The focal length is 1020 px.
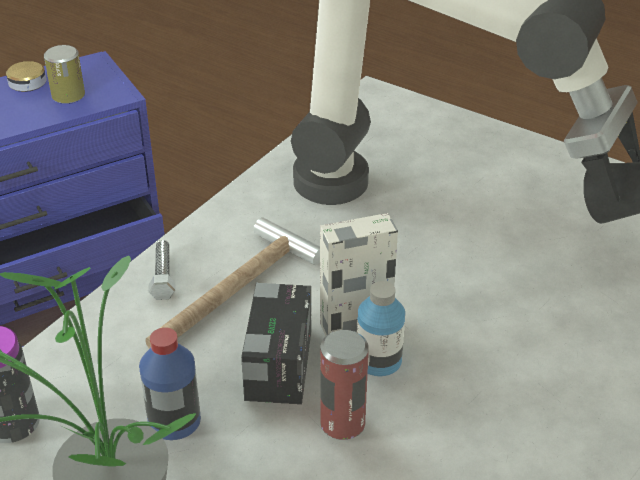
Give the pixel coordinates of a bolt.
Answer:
(162, 273)

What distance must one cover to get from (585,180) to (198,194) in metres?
1.813

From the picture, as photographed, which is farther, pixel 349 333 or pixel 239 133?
pixel 239 133

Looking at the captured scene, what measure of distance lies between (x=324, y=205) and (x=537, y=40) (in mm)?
438

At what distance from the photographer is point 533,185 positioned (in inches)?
62.15

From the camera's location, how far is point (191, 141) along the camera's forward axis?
325.0cm

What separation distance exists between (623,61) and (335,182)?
2.440 metres

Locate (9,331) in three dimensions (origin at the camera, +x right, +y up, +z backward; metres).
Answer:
(-0.345, -0.102, -1.134)

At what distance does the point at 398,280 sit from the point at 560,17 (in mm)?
415

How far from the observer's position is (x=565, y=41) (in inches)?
48.22

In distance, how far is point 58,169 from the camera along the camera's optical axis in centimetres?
225.2

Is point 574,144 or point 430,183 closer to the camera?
point 574,144

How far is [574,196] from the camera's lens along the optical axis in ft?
5.108

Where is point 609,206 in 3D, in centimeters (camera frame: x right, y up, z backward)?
(38.3, 4.4, -135.2)

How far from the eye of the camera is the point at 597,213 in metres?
1.366

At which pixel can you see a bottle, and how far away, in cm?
(382, 329), 121.6 cm

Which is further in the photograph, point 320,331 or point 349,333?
point 320,331

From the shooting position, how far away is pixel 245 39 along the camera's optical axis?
377.5 cm

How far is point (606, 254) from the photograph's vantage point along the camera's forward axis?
1.450 meters
